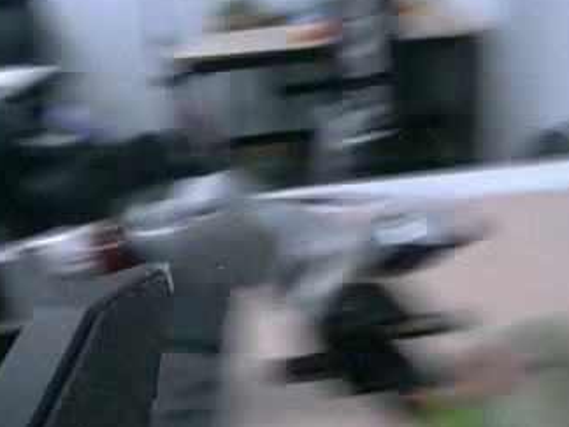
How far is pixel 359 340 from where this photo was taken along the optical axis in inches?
14.27

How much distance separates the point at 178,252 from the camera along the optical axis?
1.269 feet

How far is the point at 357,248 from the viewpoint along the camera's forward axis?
372 mm

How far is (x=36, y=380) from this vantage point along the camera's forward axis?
68 mm

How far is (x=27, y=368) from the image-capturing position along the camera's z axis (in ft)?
0.23

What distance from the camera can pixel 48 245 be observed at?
16.00 inches

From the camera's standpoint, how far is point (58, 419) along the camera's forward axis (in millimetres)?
64

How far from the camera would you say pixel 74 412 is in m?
0.07

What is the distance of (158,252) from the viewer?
388mm
